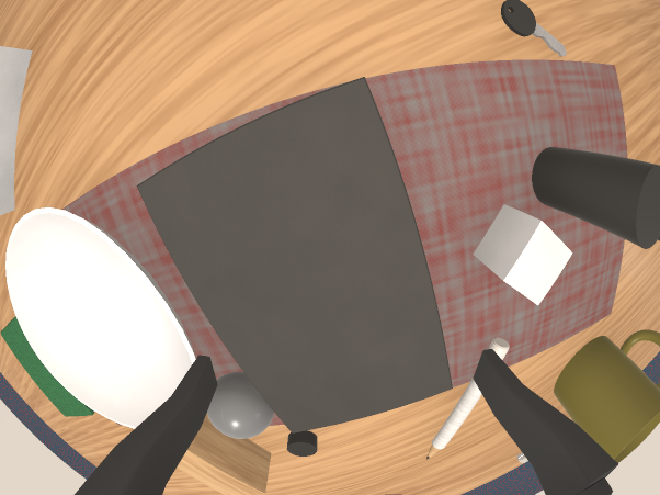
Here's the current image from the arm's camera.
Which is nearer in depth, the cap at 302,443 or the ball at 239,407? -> The ball.
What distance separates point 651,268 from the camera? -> It's 15.9 centimetres away.
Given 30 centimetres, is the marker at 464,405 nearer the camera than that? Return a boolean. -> True
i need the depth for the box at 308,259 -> Somewhere near 11.4 centimetres.
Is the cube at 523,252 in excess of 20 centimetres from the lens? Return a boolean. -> False
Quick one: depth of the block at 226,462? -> 16.5 centimetres from the camera.
